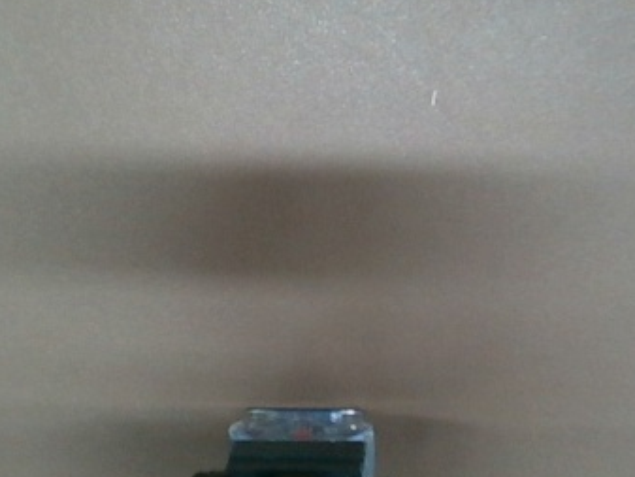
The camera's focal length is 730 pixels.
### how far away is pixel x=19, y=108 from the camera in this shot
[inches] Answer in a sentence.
From the viewpoint of this photo, pixel x=19, y=108 is 7.5 inches away.

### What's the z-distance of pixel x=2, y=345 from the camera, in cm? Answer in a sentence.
Pixel x=2, y=345 is at a depth of 20.1 centimetres.

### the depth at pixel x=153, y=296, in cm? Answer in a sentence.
From where the picture was taken, pixel x=153, y=296 is about 19.7 centimetres away.

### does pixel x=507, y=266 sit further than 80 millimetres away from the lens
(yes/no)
yes

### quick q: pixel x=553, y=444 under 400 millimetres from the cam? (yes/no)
yes

